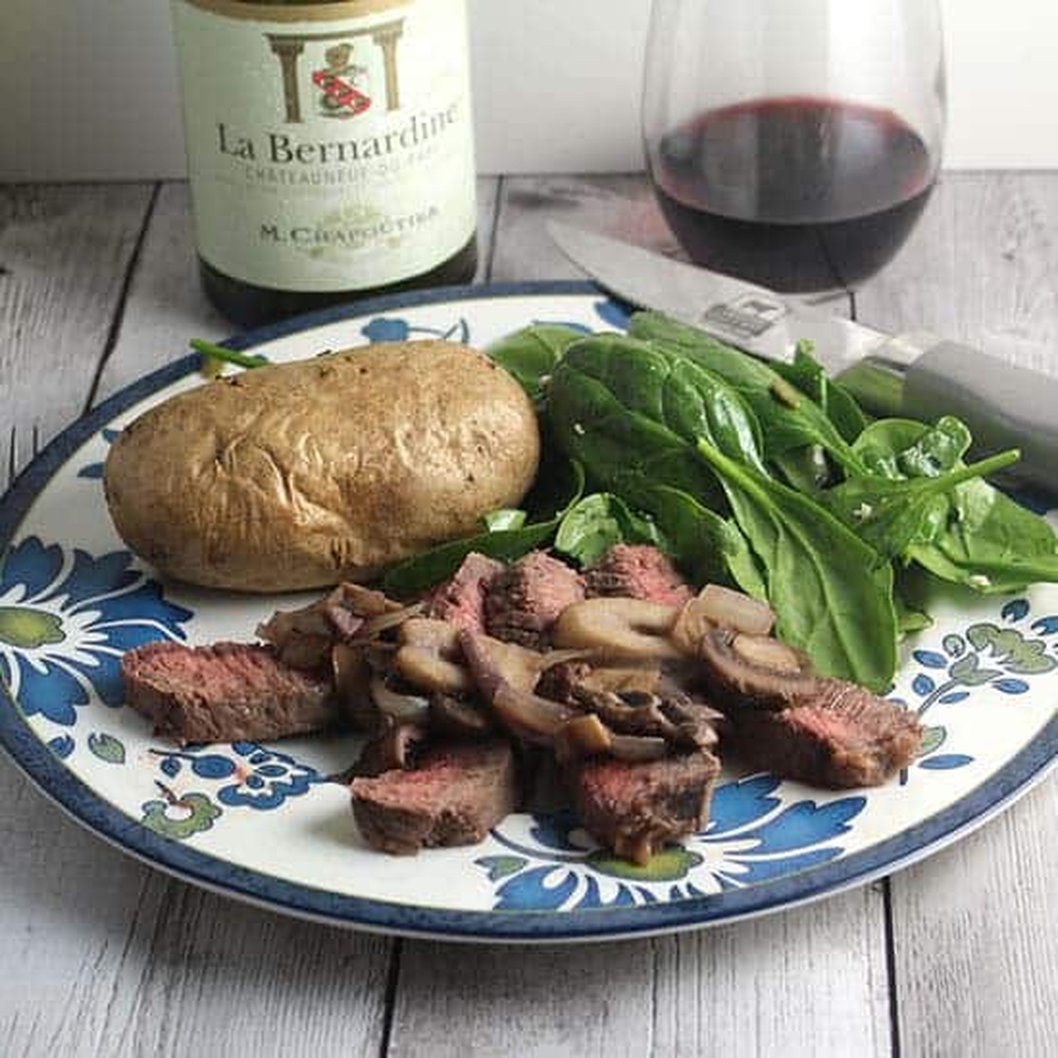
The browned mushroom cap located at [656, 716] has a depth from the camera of seven hundred thirty-seven millimetres.
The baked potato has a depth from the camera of eight hundred thirty-two millimetres.
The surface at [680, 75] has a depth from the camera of one thousand two millimetres.
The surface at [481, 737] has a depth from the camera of seven hundred fifty-three millimetres.
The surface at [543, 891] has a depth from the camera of seven hundred twenty millimetres.
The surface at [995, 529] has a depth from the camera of eight hundred thirty-nine millimetres.
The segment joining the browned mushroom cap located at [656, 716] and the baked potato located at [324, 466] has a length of one hundred thirty-eight millimetres.
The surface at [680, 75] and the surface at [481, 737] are three hundred eighteen millimetres apart.
